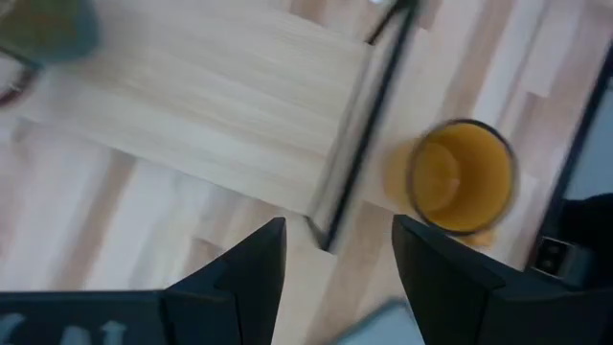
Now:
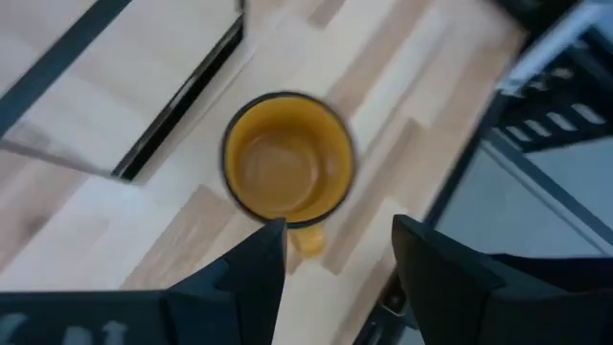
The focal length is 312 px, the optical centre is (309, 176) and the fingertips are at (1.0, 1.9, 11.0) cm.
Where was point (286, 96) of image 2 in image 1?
[452, 125]
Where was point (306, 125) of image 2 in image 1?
[458, 139]
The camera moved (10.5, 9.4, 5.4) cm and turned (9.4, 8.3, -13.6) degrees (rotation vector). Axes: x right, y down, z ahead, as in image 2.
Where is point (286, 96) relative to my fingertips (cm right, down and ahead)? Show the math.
In image 1: (452, 125)
Lens distortion: small
Without the rotation = (452, 125) rotated by (-9.4, -8.3, 13.6) degrees = (402, 205)
Disparity in x = 402 − 286 = 116 px
Pixels from centre = 402 − 309 = 93 px
Depth = (focal length × move right − pixels from centre × move ahead) ÷ disparity = (312 × 10.5 − 93 × 5.4) ÷ 116 = (3276 − 502.2) ÷ 116 = 2773.8 ÷ 116 = 23.9 cm
Right of the camera = (x − centre x) × depth ÷ focal length = (286 − 309) × 23.9 ÷ 312 = -1.8 cm
Down from the camera = (y − centre y) × depth ÷ focal length = (96 − 176) × 23.9 ÷ 312 = -6.1 cm
Offset = (right, down, depth) − fingertips = (-1.8, -6.1, 23.9) − (1.0, 1.9, 11.0) = (-2.8, -8.0, 12.9) cm
Is that point where the fingertips would close? no
